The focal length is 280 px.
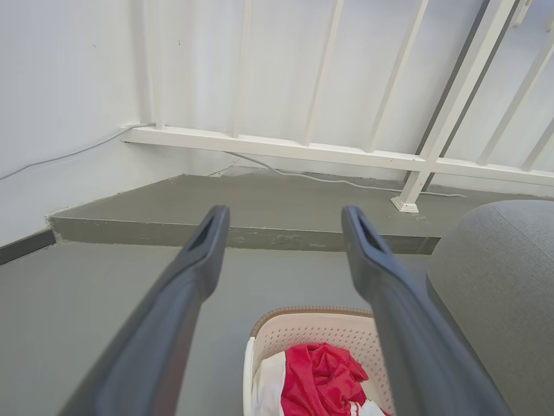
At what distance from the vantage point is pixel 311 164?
1.030m

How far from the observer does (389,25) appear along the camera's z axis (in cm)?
81.6

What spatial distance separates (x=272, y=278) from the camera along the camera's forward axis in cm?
71.0

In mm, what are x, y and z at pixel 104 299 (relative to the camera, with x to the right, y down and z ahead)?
(-362, 193, 587)

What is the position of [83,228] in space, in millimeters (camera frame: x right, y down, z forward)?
(-471, 50, 673)

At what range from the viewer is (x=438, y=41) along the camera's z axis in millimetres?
863

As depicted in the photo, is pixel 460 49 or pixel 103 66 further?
pixel 460 49

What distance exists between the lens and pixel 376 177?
1.082 meters

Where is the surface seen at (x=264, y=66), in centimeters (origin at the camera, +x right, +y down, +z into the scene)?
(-3.9, -44.2, 86.0)

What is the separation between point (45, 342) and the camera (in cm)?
49.8

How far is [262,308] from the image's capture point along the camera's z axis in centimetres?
63.4

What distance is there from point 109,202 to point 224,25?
22.29 inches

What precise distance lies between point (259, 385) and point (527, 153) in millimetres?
1141

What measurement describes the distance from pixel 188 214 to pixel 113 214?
0.180 m

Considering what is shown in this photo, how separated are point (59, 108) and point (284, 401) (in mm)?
680

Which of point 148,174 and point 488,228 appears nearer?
point 488,228

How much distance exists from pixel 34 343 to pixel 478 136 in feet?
4.487

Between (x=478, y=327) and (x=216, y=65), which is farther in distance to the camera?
(x=216, y=65)

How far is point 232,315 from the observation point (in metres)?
0.609

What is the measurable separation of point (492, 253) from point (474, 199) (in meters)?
0.729

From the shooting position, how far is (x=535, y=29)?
79.1cm

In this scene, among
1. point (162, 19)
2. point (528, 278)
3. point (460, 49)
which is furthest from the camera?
point (460, 49)

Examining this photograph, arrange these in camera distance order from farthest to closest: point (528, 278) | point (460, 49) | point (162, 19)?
1. point (460, 49)
2. point (162, 19)
3. point (528, 278)
